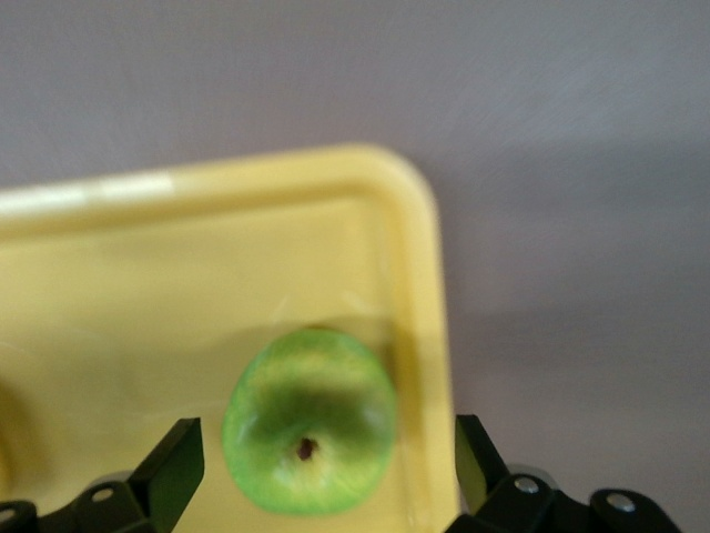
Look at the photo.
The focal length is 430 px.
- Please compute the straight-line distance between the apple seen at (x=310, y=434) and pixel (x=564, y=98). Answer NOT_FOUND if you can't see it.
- approx. 198 mm
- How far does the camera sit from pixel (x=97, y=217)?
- approx. 198 mm
